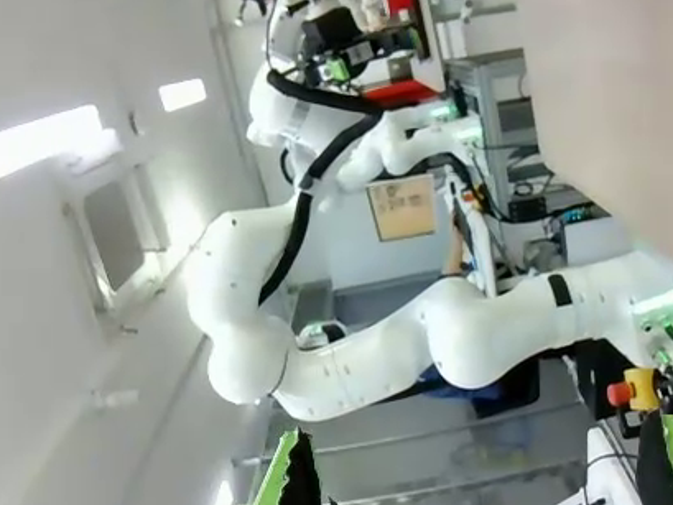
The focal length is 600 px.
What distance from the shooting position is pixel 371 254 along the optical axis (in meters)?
5.568

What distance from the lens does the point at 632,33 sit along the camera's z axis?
50.2cm

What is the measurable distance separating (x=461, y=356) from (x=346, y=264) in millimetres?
4880

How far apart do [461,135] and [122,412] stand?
2.044 m

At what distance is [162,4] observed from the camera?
14.050 ft

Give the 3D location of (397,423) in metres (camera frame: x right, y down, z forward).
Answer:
(0.425, 1.206, 4.104)

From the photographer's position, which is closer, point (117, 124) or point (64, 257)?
point (64, 257)

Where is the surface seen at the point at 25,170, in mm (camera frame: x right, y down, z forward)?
(-1375, -365, 2402)

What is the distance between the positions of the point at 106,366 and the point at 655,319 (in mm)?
2573

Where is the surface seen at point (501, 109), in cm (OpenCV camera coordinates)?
(63.8, -56.0, 223.8)

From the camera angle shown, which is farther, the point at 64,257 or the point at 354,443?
the point at 354,443

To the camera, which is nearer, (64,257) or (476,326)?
(476,326)

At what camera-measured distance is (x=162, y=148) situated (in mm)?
3891

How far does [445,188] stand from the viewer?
2978mm

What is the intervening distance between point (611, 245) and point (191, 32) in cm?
393.0

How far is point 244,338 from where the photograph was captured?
2.674 ft

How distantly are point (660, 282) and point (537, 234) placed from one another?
1.699 metres

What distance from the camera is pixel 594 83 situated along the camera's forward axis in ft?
2.093

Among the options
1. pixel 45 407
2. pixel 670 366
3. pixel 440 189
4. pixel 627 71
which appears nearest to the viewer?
pixel 627 71

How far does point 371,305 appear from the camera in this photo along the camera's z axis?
5544 millimetres

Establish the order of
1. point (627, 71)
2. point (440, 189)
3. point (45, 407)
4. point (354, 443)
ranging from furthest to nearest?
point (354, 443) → point (440, 189) → point (45, 407) → point (627, 71)

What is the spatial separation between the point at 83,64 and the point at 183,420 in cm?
211.8

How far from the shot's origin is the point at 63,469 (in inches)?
87.12
